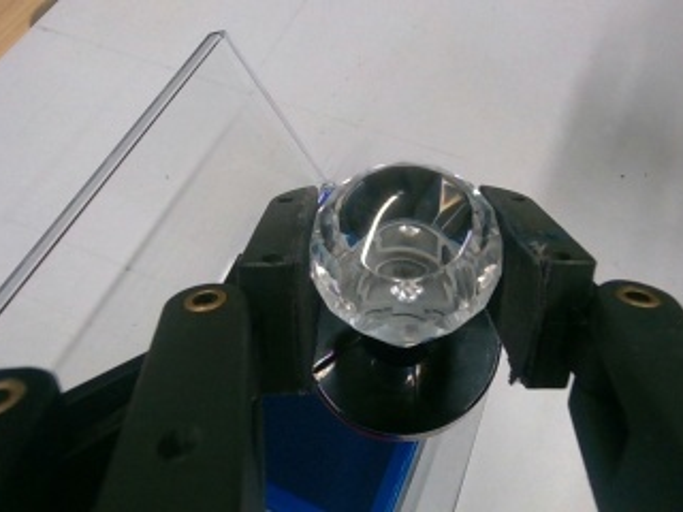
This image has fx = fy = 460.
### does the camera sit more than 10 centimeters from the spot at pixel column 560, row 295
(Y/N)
N

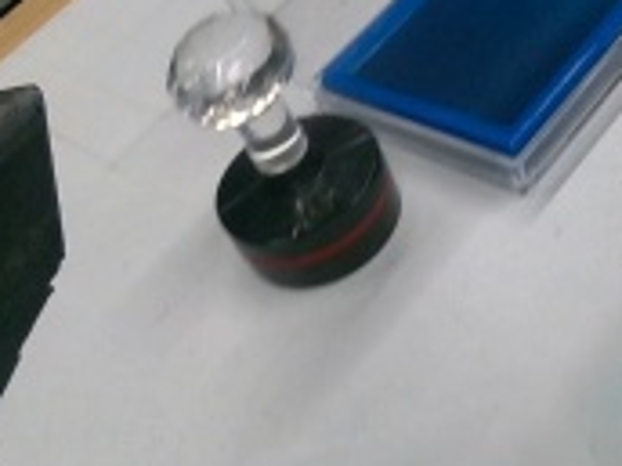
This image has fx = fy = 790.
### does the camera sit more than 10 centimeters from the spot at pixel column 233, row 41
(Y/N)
Y

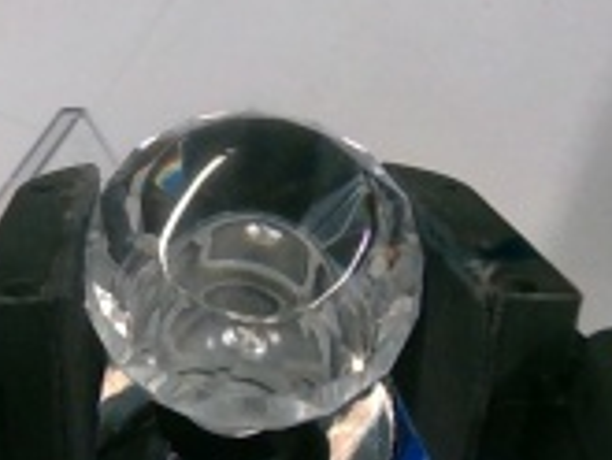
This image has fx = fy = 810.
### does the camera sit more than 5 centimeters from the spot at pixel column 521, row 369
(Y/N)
Y

